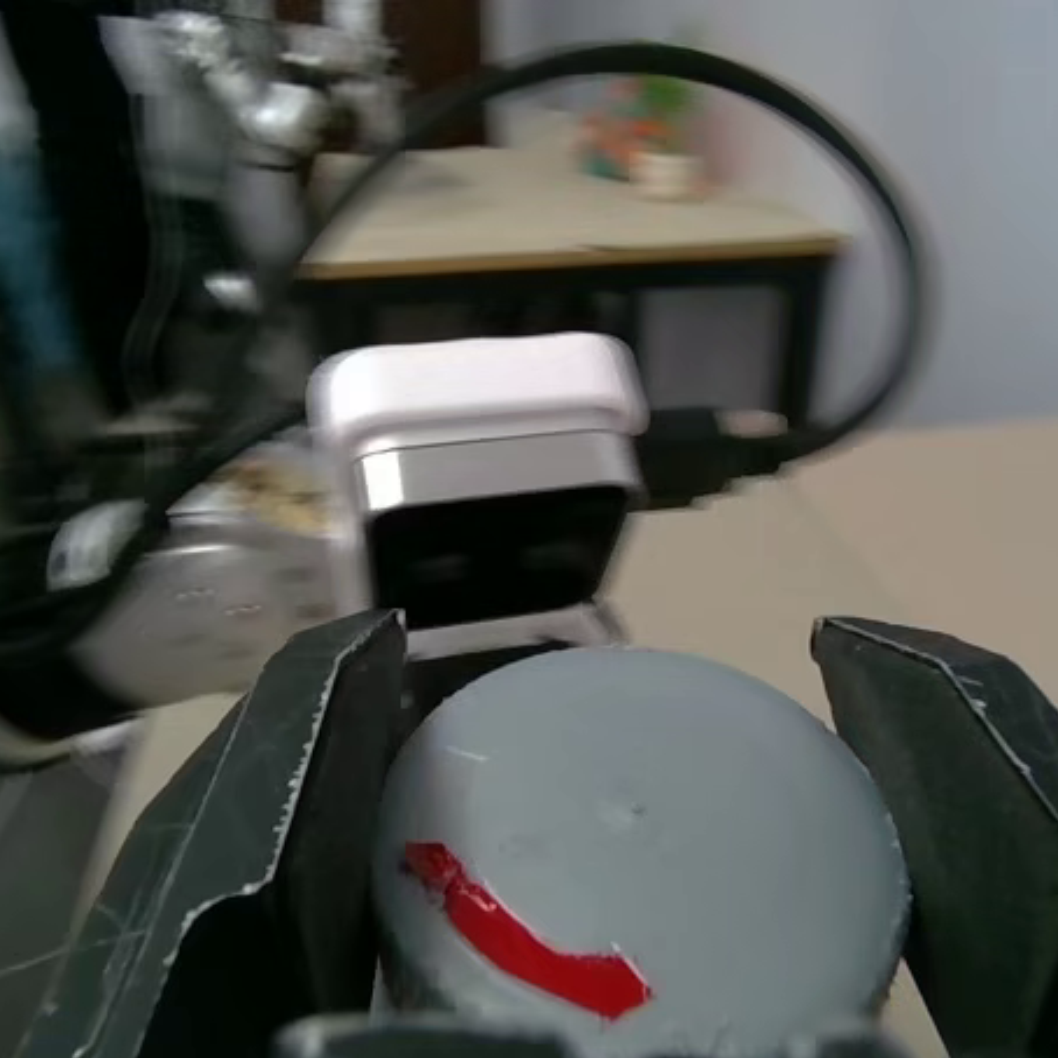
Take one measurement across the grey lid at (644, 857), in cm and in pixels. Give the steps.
Real size: about 4.4 cm
Edges: (376, 857), (900, 857)
Apparent size = 900 - 376 = 524 px
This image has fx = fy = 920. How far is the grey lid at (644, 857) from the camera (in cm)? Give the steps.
Depth = focal length * real size / apparent size = 920 * 4.4 / 524 = 7.7 cm
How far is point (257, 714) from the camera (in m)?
0.073
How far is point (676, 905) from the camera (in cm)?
7.2
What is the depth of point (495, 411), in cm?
14.2
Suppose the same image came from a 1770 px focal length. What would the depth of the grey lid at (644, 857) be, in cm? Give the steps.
Depth = focal length * real size / apparent size = 1770 * 4.4 / 524 = 14.9 cm
